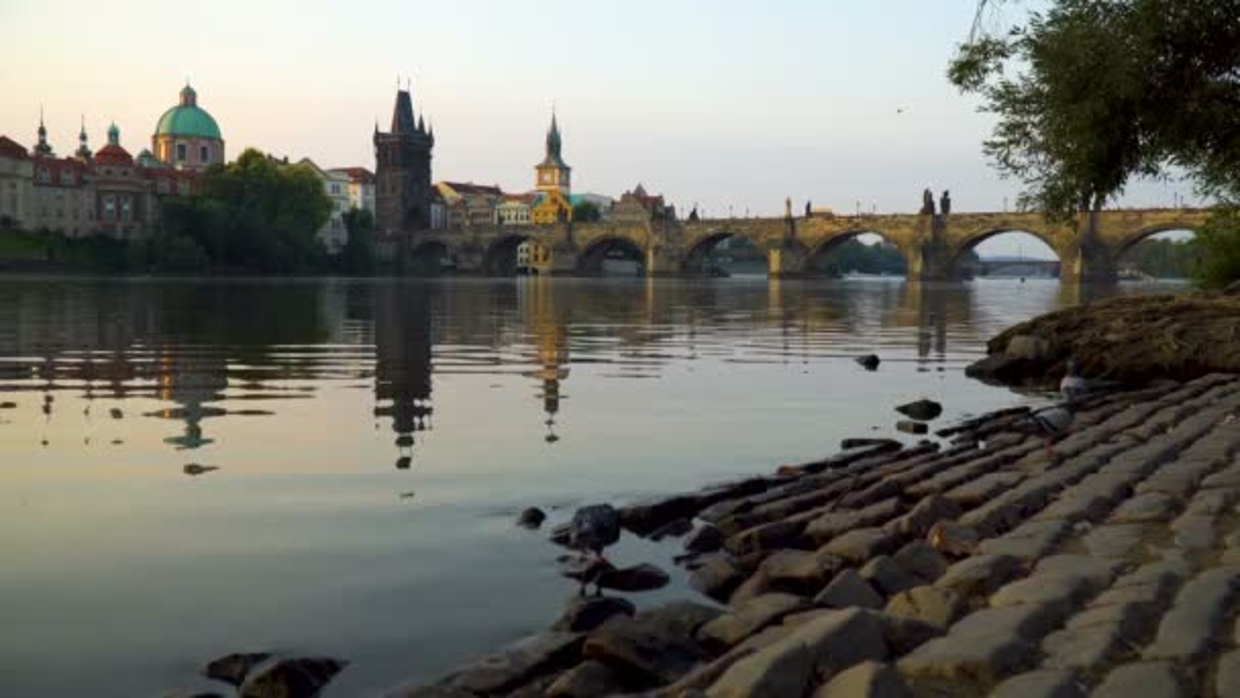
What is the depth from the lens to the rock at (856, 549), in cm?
575.0
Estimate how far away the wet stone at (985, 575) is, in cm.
492.6
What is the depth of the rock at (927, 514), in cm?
621.5
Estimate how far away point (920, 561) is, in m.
5.363
